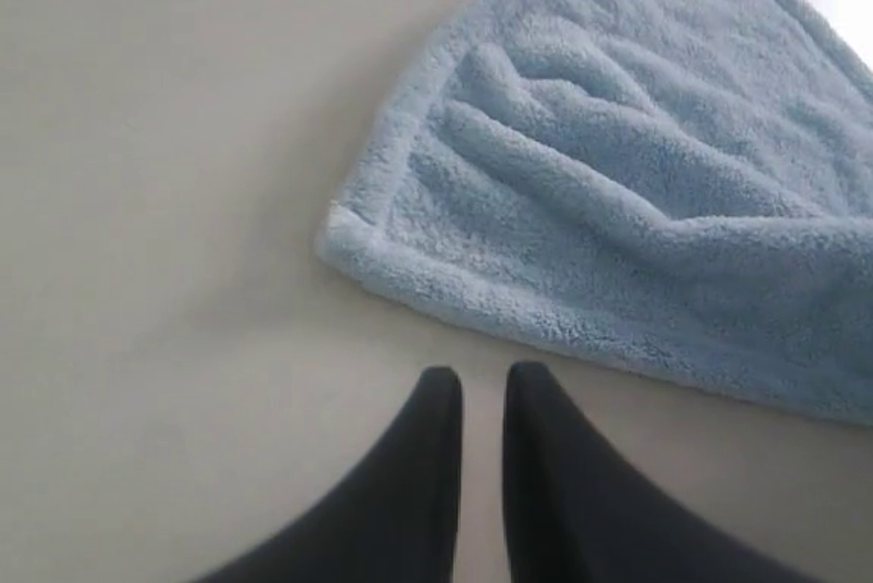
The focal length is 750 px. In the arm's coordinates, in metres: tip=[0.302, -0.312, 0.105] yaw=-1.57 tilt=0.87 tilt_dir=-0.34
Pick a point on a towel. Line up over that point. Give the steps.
Towel: pixel (654, 212)
Going straight down, the gripper lands at: (341, 526)
Offset right in the picture ≈ 0.110 m
Offset up in the picture ≈ 0.118 m
Picture right, in the arm's axes = (cos(yaw), sin(yaw)) = (cos(-1.57), sin(-1.57)) = (0.001, -1.000)
Picture up, in the arm's axes = (-sin(yaw), cos(yaw)) = (1.000, 0.001)
Move = offset right × picture right + offset up × picture up = 0.110 × (0.001, -1.000) + 0.118 × (1.000, 0.001) = (0.118, -0.110) m
Goal = tip + move = (0.302, -0.312) + (0.118, -0.110) = (0.420, -0.422) m
Distance to move = √(0.118² + (-0.110)²) = 0.161 m
Lined up to begin with (within 0.02 m)? 0.161 ≥ 0.02, so no
